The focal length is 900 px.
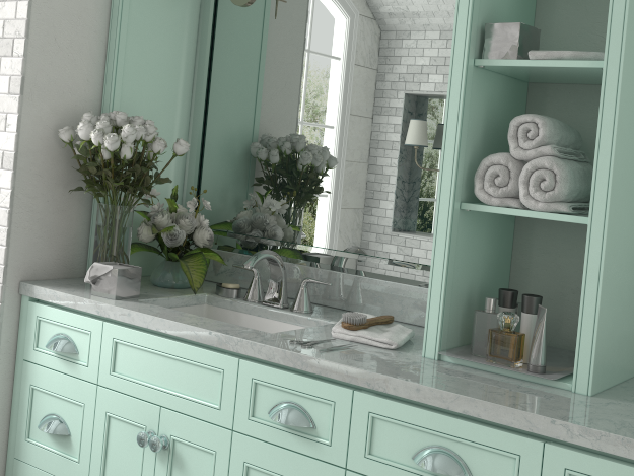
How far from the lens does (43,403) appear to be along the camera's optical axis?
3.21 m

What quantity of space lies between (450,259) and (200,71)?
1613 mm

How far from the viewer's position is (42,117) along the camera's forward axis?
10.6ft

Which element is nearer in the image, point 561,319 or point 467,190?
point 467,190

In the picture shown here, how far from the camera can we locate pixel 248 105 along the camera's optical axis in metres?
3.57

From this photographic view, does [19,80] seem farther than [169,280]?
No

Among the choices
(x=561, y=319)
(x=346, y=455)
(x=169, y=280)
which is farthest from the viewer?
(x=169, y=280)

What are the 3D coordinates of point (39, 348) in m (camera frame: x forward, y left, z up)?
(3.21, 0.97, -0.38)

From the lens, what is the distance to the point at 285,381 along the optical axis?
2556mm

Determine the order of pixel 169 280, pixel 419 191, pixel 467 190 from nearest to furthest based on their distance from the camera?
1. pixel 467 190
2. pixel 419 191
3. pixel 169 280

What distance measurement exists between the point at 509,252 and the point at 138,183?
1341mm

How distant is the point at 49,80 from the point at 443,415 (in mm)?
1904

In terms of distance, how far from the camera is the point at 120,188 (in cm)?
320

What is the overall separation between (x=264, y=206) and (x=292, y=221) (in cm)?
15

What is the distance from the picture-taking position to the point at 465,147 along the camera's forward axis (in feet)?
8.40

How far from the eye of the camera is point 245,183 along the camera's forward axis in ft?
11.8

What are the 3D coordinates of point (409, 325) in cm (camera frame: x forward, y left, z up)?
(311, -32, -30)

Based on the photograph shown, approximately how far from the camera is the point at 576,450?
2.07 meters

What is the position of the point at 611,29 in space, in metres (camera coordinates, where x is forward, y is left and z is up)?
(2.26, -0.76, 0.53)

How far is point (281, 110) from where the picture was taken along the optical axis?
11.4ft

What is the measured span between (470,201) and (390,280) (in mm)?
629

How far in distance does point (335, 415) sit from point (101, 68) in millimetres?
1719

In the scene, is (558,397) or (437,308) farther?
(437,308)
